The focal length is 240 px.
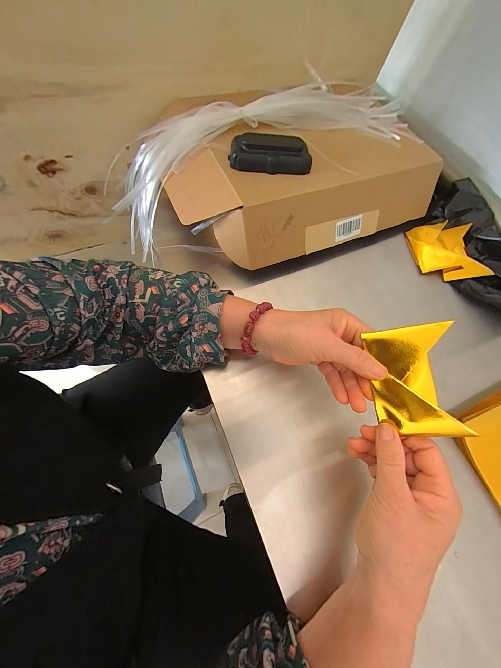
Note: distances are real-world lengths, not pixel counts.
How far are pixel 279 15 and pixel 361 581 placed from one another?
0.640 metres

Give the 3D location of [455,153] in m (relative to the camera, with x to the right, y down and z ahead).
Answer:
(0.416, -0.365, 0.488)

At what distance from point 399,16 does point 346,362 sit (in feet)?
2.013

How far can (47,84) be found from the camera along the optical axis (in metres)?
0.309

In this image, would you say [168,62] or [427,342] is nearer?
[427,342]

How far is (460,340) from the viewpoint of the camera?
1.183ft

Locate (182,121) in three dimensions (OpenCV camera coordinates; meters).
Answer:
(-0.093, -0.291, 0.330)

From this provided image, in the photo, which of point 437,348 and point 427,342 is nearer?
point 427,342

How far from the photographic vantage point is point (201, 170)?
33.1 centimetres

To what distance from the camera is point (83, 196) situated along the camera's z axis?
0.445m

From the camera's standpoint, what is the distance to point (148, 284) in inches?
10.75

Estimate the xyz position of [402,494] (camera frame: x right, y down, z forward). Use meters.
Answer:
(0.119, 0.125, 0.188)

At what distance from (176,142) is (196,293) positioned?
238mm

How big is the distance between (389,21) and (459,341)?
0.545 m

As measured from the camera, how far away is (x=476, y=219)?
0.413 metres

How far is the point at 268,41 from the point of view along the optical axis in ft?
1.146

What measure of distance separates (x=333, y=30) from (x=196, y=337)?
50.7 cm

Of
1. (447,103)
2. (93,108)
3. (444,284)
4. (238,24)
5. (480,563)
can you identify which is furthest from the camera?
(447,103)

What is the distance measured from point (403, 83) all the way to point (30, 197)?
78.2 centimetres

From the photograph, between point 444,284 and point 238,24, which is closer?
point 238,24

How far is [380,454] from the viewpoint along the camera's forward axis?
20.9 cm

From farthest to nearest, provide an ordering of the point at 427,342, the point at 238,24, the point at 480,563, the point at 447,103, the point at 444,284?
the point at 447,103
the point at 444,284
the point at 238,24
the point at 480,563
the point at 427,342

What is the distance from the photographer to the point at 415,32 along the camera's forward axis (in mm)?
476
